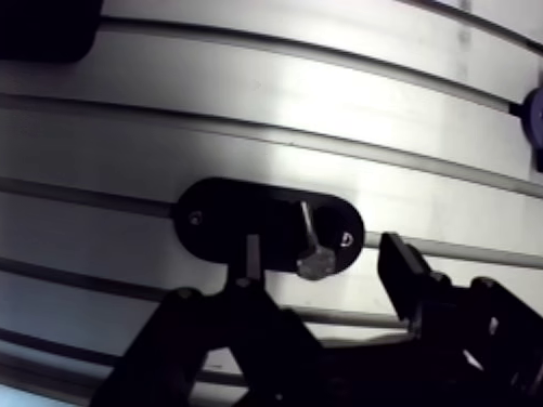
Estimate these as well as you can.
Q: What depth does the camera see the bolt at pixel column 315, row 263 at?
A: 0.181 m.
Q: Camera distance of the table at pixel column 282, row 96?
A: 0.222 m.
Q: Estimate the camera's range to point column 149, row 201.
A: 0.226 m.
Q: Length of the straight line joining the bolt at pixel column 315, row 263 and point column 307, row 166?
A: 0.067 m.
Q: Compute the depth of the plate at pixel column 228, row 222 in camera coordinates.
A: 0.216 m.
Q: closest to cam between point column 152, row 61 and point column 490, row 209?
A: Point column 152, row 61.
